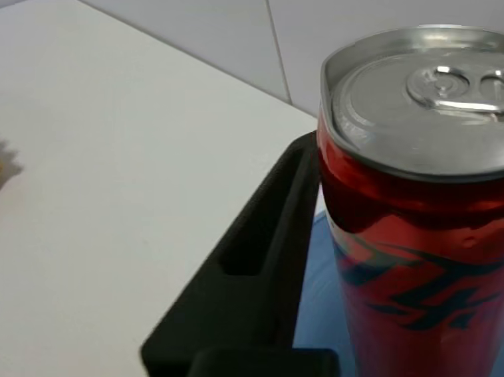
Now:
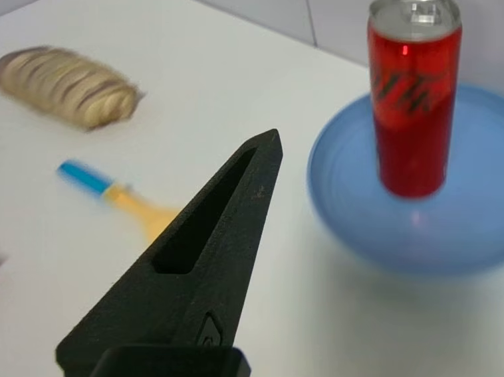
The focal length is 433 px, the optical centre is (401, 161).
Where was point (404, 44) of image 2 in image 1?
[415, 183]
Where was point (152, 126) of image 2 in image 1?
[15, 223]
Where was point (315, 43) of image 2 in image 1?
[288, 102]
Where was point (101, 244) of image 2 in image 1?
out of view
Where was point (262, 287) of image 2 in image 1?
out of view
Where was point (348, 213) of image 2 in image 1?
out of view
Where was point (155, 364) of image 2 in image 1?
on the gripper
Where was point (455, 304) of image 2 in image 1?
out of view
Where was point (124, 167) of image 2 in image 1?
out of view
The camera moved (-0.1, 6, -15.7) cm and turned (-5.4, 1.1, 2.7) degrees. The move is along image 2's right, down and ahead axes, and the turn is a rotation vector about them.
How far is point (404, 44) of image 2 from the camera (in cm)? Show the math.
In image 1: (415, 183)
Lens distortion: small
With the camera's turn undone = (415, 183) rotated by (5.4, -1.1, -2.7) degrees = (407, 142)
Shift in y = 142 - 44 = 98 px
Pixels from centre = 142 - 161 = -19 px
Depth = (focal length * move down - pixels from centre * move ahead) / shift = (433 * 6 - (-19) * (-15.7)) / 98 = (2598 - 298.3) / 98 = 2299.7 / 98 = 23.5 cm
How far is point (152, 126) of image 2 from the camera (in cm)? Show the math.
In image 1: (15, 223)
Lens distortion: too large to triangulate
Depth by eye ≈ 42.5 cm
